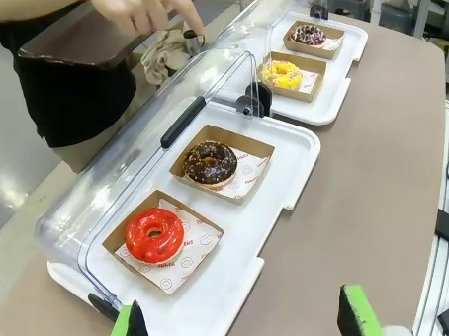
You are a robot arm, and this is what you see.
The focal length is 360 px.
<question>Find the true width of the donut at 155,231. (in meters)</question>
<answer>0.087 meters</answer>
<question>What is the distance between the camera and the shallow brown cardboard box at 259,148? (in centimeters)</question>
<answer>63.9 centimeters</answer>
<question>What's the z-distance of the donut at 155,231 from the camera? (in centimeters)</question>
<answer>55.9 centimeters</answer>
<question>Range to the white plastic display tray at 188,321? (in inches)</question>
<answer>18.8 inches</answer>
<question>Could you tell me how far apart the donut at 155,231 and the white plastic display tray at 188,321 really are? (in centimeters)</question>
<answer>15.4 centimeters</answer>
